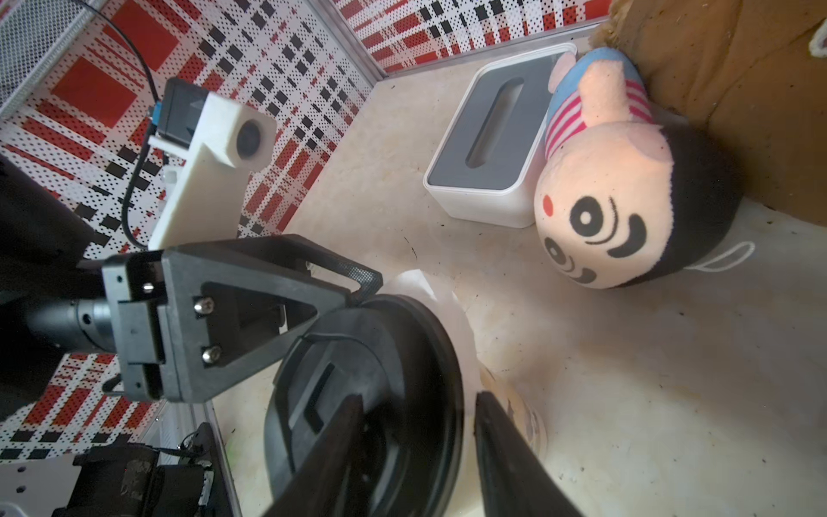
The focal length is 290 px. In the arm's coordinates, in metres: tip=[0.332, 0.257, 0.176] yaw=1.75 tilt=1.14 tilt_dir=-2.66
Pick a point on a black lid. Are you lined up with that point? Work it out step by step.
Black lid: at (374, 350)
Spot straight below the gripper: (418, 419)
Gap right in the picture ≈ -0.009 m
Gap up in the picture ≈ 0.018 m
Picture right, in the arm's axes = (cos(yaw), sin(yaw)) = (cos(1.75), sin(1.75)) = (-0.178, 0.984)
Picture up, in the arm's axes = (-sin(yaw), cos(yaw)) = (-0.984, -0.178)
Move = gap right × picture right + gap up × picture up = -0.009 × (-0.178, 0.984) + 0.018 × (-0.984, -0.178) = (-0.016, -0.012) m
Goal = tip + move = (0.332, 0.257) + (-0.016, -0.012) = (0.316, 0.245) m
Length of the move = √((-0.016)² + (-0.012)²) = 0.02000 m
Lined up (within 0.02 m)? 0.02000 ≥ 0.02, so no
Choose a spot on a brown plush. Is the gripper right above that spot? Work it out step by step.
Brown plush: at (728, 67)
Spot straight below the gripper: (418, 419)
Gap right in the picture ≈ 0.165 m
Gap up in the picture ≈ 0.170 m
Picture right, in the arm's axes = (cos(yaw), sin(yaw)) = (cos(1.75), sin(1.75)) = (-0.178, 0.984)
Picture up, in the arm's axes = (-sin(yaw), cos(yaw)) = (-0.984, -0.178)
Move = gap right × picture right + gap up × picture up = 0.165 × (-0.178, 0.984) + 0.170 × (-0.984, -0.178) = (-0.197, 0.132) m
Goal = tip + move = (0.332, 0.257) + (-0.197, 0.132) = (0.135, 0.389) m
Length of the move = √((-0.197)² + 0.132²) = 0.237 m
Lined up (within 0.02 m)? 0.237 ≥ 0.02, so no
